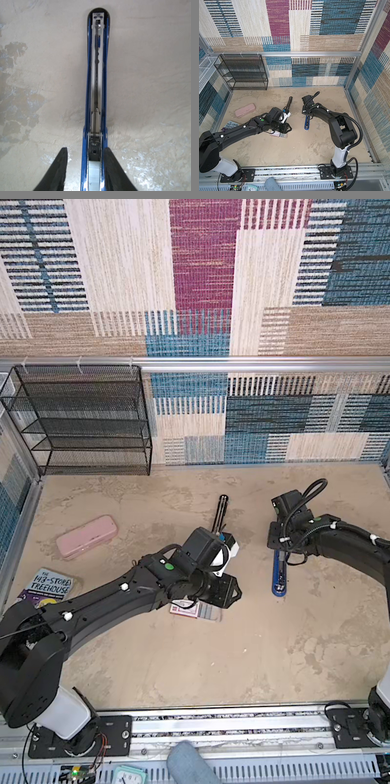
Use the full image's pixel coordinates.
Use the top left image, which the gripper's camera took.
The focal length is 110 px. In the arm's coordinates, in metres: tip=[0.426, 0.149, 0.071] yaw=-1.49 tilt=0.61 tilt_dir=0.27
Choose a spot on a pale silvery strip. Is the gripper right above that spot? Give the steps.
Pale silvery strip: at (93, 173)
Where the gripper would land: (87, 145)
Error right in the image ≈ 0.006 m
Error up in the image ≈ -0.029 m
Image right, in the arm's axes = (cos(yaw), sin(yaw)) = (cos(-1.49), sin(-1.49)) = (0.081, -0.997)
Image up, in the arm's axes = (-sin(yaw), cos(yaw)) = (0.997, 0.081)
Move = error right × image right + error up × image up = 0.006 × (0.081, -0.997) + (-0.029) × (0.997, 0.081) = (-0.028, -0.008) m
Target = tip + move = (0.426, 0.149) + (-0.028, -0.008) = (0.398, 0.141) m
Distance to move = √((-0.028)² + (-0.008)²) = 0.029 m
Lined up (within 0.02 m)? 0.029 ≥ 0.02, so no
